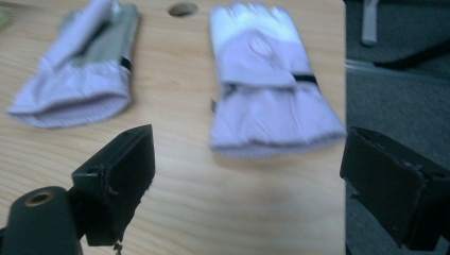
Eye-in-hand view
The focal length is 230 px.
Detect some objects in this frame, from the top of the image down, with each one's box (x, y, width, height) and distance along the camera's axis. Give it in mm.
light purple glove: [7, 0, 132, 128]; 245 mm
light purple glove: [210, 2, 136, 155]; 202 mm

